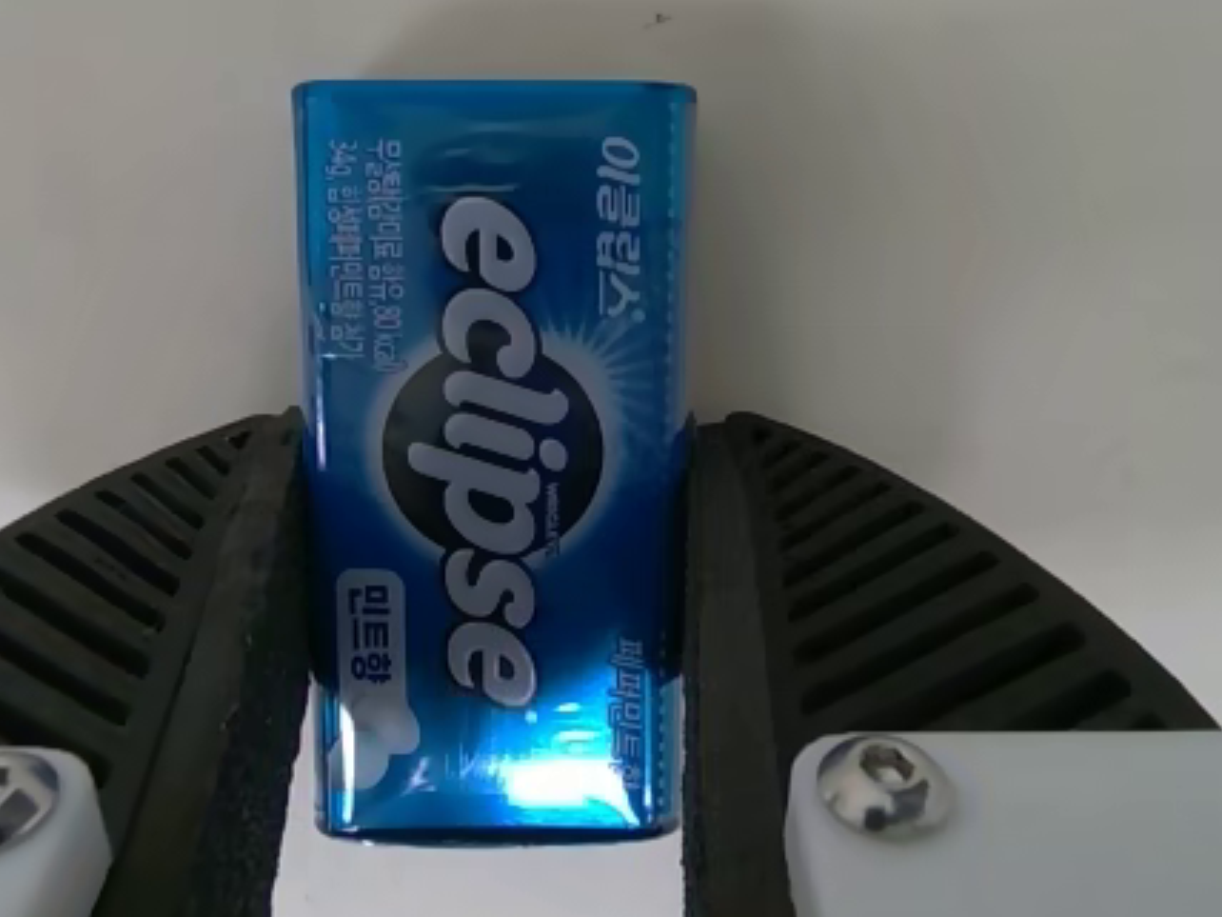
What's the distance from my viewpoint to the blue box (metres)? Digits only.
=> 0.100
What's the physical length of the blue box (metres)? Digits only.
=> 0.070
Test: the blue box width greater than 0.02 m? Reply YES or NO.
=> YES
